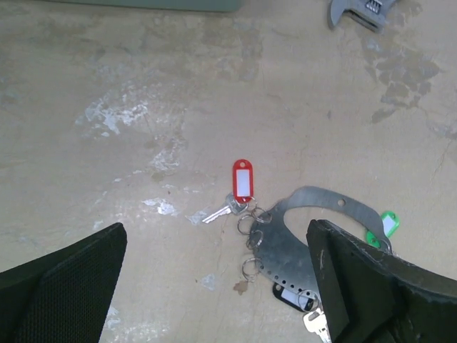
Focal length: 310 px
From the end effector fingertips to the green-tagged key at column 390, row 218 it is 27.5 centimetres.
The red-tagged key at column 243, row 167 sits 19.8 centimetres from the gripper's fingertips.
